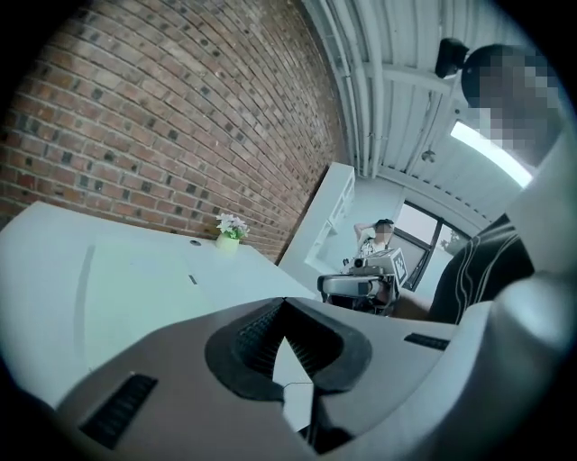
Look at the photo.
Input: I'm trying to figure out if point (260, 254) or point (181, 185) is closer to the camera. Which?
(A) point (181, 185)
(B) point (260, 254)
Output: A
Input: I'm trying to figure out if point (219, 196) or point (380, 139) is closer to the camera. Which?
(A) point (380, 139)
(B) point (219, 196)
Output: B
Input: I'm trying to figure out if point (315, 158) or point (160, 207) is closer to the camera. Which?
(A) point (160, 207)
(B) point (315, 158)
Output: A
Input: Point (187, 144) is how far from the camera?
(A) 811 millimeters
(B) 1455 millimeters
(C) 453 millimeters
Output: C
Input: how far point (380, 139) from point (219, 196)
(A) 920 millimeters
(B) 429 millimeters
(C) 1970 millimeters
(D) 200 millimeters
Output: C
